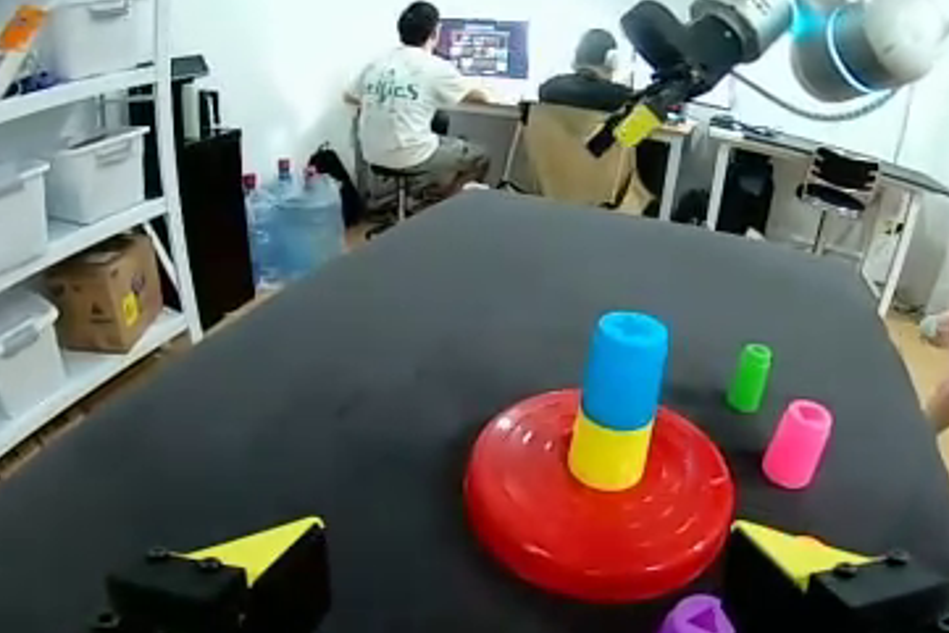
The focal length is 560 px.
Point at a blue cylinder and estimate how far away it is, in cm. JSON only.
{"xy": [632, 342], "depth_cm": 27.8}
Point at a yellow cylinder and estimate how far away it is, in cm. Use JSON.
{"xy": [608, 458], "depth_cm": 30.7}
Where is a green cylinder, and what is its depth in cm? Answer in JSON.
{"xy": [747, 387], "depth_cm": 42.7}
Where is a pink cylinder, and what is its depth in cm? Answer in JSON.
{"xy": [805, 426], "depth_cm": 33.7}
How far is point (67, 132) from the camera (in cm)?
121.4
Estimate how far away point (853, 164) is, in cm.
205.3
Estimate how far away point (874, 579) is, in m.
0.068
